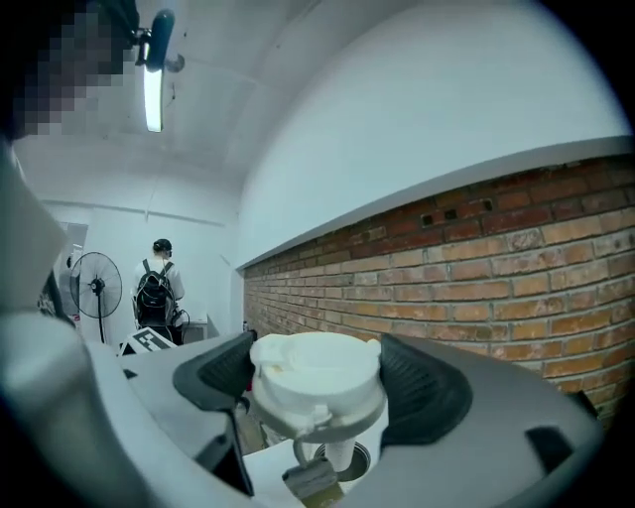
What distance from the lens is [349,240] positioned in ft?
2.168

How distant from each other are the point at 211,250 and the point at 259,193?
1.241m

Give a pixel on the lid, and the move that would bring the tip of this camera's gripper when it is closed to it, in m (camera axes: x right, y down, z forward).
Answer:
[315, 365], offset (0.006, 0.006, -0.034)

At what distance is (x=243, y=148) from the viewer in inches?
70.76

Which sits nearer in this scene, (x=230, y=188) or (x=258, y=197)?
(x=258, y=197)

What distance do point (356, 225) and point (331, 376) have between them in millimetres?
630

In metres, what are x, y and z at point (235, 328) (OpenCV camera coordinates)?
(-1.206, 1.025, 1.929)

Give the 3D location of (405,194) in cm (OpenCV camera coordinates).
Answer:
(25.3, -18.6, 37.6)

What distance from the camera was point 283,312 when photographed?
42.21 inches

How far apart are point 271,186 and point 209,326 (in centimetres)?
201.3

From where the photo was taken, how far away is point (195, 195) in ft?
6.076

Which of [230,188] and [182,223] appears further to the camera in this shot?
[230,188]

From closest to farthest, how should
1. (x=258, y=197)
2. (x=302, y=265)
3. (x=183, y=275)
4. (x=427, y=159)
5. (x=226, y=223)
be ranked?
(x=427, y=159) → (x=302, y=265) → (x=258, y=197) → (x=183, y=275) → (x=226, y=223)

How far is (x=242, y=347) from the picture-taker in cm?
7.3

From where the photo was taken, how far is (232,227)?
2.201 m

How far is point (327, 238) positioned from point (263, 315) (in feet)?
3.501

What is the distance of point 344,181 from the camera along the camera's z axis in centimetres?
52.1

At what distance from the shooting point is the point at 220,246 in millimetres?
2046
